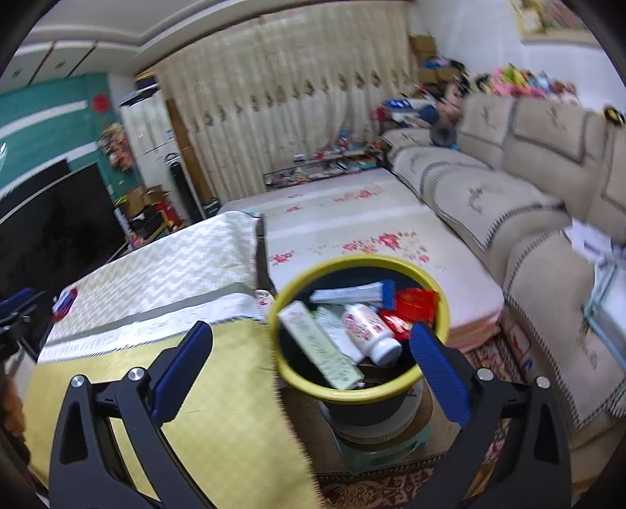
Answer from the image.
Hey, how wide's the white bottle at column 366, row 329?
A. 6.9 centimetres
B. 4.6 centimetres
B
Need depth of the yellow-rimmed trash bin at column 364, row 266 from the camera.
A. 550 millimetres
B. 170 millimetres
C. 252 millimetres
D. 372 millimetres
D
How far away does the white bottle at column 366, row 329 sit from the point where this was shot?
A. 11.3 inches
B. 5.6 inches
A
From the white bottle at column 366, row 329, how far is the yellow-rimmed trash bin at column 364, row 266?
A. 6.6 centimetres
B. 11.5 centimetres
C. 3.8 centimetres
B
